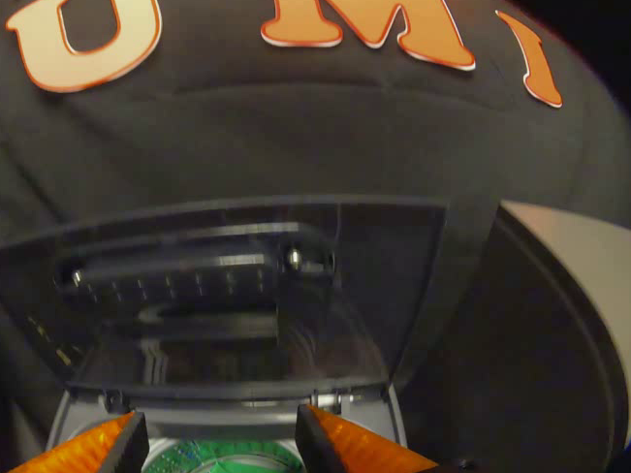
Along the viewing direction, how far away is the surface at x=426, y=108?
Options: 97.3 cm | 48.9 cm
48.9 cm
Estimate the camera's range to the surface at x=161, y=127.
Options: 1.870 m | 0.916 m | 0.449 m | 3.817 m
0.449 m
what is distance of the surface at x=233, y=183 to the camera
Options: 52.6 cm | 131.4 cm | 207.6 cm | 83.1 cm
52.6 cm
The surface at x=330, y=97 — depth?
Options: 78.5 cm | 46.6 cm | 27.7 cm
46.6 cm
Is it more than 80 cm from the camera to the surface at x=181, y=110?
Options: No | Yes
No
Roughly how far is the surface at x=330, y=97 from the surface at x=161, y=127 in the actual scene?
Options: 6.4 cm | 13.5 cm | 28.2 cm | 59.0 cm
28.2 cm
